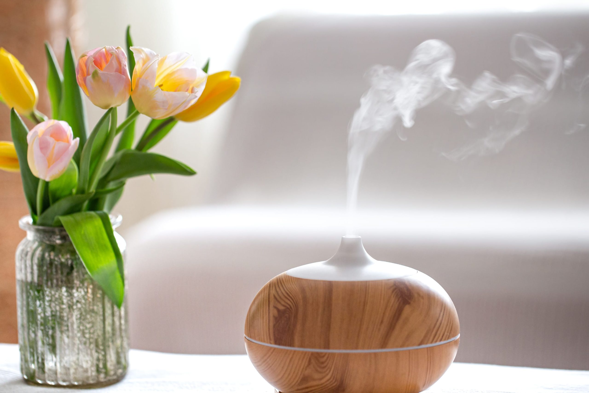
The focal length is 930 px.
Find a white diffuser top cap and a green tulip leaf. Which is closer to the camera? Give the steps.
White diffuser top cap: pixel (351, 266), depth ≈ 70.0 cm
Green tulip leaf: pixel (72, 101), depth ≈ 85.8 cm
Compare the depths: 70.0 < 85.8
Closer: white diffuser top cap
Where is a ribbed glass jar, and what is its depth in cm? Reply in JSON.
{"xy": [66, 314], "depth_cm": 78.6}
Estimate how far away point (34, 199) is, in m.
0.824
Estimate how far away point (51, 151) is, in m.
0.727
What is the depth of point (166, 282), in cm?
122.3
